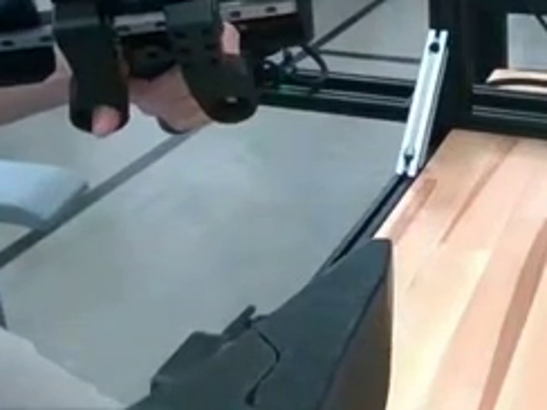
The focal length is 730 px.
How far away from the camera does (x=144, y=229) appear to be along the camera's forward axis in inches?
89.80

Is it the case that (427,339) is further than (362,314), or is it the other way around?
(427,339)

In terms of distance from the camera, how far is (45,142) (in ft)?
9.58

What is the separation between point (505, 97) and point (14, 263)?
1.75 meters

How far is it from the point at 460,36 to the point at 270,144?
1992 mm

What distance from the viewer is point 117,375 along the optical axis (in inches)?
68.78

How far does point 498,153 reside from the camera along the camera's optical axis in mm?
687

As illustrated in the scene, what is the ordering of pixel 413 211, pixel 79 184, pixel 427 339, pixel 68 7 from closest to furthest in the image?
pixel 68 7 → pixel 427 339 → pixel 413 211 → pixel 79 184

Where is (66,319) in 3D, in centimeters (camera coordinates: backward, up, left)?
(-195.7, -27.5, 49.2)

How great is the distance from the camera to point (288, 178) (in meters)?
2.44

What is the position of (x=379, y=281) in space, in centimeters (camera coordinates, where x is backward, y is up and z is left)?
(-9.0, -0.9, -1.3)

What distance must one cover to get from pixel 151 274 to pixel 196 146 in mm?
765

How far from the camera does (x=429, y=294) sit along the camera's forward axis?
523mm

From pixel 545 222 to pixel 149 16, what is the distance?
0.36m

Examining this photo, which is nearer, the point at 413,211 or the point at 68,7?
the point at 68,7

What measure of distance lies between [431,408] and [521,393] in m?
0.06

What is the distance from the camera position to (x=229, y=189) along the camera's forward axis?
95.15 inches

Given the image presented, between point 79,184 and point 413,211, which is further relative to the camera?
point 79,184

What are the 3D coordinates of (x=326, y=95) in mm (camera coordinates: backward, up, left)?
(-828, 125, -62)

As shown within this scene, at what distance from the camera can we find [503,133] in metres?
0.72

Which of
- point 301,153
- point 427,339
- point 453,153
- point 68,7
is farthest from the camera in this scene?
point 301,153

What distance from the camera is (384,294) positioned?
9.1 centimetres

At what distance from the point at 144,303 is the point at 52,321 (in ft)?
0.71
